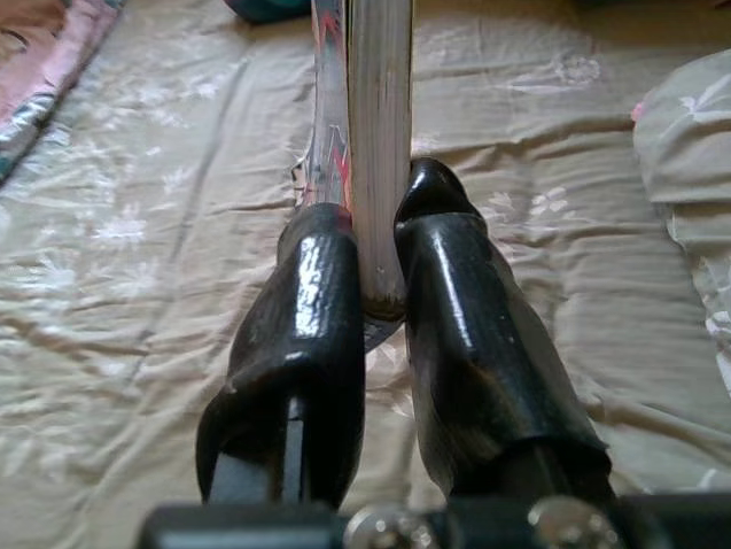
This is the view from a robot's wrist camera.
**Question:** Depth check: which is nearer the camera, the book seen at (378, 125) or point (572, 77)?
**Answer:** book seen at (378, 125)

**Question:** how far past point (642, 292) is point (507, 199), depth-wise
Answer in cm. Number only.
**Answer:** 10.3

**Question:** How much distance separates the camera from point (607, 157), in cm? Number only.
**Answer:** 54.5

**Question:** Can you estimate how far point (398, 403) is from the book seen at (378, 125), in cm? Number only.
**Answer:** 35.7

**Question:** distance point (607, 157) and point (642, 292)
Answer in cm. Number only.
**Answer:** 19.2

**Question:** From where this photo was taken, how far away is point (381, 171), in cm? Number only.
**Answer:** 7.8

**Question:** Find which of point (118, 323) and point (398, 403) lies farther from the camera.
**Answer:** point (118, 323)

